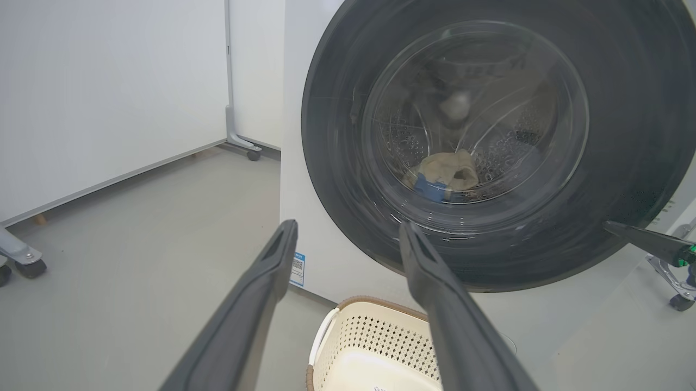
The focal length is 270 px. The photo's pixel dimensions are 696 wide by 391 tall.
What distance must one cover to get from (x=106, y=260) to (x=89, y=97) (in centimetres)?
46.3

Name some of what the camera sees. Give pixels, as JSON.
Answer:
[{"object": "drum", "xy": [404, 143]}, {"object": "clothes", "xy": [451, 169]}]

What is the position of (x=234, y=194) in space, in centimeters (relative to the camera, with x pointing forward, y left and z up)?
(101.9, 43.4, -1.8)

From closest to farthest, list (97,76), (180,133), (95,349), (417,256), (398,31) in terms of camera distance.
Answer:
1. (417,256)
2. (398,31)
3. (95,349)
4. (97,76)
5. (180,133)

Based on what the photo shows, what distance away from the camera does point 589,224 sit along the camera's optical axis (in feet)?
1.069

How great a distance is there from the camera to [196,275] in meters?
0.681

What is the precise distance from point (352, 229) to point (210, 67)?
91.4 cm

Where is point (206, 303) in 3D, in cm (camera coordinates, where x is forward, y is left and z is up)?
(61.3, 33.0, -26.9)

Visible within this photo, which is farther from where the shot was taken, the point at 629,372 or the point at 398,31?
the point at 629,372

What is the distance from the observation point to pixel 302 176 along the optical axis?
0.498m

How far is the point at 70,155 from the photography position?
0.732 m

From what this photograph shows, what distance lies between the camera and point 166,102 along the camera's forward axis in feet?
2.991

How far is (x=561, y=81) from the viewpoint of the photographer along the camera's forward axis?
31.4cm

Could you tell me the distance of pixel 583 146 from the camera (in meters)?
0.323

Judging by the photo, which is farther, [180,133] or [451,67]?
[180,133]

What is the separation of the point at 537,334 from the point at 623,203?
0.294m

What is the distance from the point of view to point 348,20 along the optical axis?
33.1 cm

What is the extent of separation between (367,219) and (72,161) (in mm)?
905
